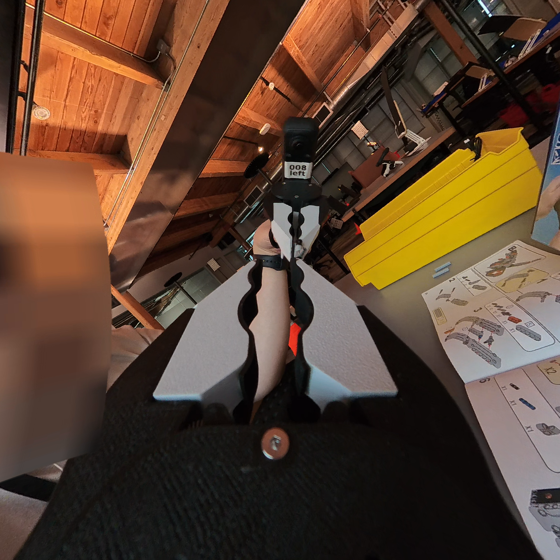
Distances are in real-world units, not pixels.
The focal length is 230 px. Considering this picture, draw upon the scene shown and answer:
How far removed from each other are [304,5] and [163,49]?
1505 mm

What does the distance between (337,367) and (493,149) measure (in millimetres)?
551

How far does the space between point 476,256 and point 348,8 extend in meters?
6.512

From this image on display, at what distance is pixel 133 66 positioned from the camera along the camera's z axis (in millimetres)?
2310

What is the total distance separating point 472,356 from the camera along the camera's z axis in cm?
19.8

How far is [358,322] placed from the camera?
8.6 centimetres

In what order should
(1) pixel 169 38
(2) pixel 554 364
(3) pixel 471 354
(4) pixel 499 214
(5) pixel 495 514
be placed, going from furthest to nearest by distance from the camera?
(1) pixel 169 38 > (4) pixel 499 214 > (3) pixel 471 354 > (2) pixel 554 364 > (5) pixel 495 514

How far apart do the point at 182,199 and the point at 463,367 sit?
3704 millimetres

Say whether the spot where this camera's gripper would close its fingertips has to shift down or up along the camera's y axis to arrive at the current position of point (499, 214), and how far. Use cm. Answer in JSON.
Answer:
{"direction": "up", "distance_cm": 8.0}

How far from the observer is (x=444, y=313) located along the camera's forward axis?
27.3cm

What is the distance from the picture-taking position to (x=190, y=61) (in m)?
2.522

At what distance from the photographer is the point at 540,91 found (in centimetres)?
255.9

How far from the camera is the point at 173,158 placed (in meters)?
3.080

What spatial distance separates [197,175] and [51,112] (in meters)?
1.434

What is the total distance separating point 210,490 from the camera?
0.143 feet

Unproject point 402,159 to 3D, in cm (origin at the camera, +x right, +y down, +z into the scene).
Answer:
(98.6, -97.4, 189.7)

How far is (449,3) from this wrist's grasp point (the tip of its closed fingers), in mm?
3408

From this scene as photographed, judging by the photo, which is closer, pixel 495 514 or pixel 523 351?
pixel 495 514

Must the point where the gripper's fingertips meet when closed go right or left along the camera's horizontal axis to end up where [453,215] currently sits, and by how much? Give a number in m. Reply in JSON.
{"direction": "right", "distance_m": 0.266}

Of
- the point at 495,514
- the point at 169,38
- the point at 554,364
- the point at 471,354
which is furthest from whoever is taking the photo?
the point at 169,38

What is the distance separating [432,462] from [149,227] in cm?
434.5

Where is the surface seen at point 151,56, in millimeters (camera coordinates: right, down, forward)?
(-1416, -2472, 2595)

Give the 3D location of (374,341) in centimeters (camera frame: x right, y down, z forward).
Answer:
(3.2, 2.1, 7.9)

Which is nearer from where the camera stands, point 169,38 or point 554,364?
point 554,364

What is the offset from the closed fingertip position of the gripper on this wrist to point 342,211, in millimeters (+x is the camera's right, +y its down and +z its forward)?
(531, -565, 1843)

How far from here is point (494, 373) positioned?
0.605ft
